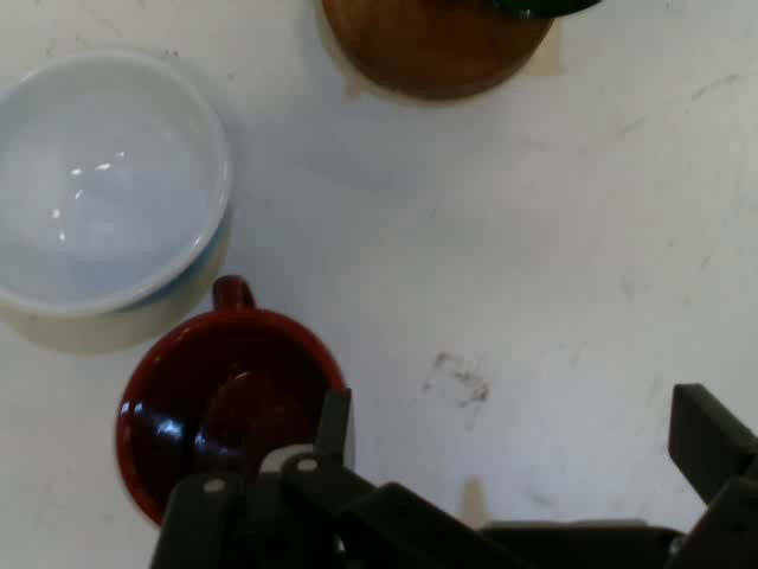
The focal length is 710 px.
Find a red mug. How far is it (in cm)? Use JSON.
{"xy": [219, 409], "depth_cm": 39.0}
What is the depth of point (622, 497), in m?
0.368
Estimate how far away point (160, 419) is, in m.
0.344
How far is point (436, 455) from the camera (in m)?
0.381
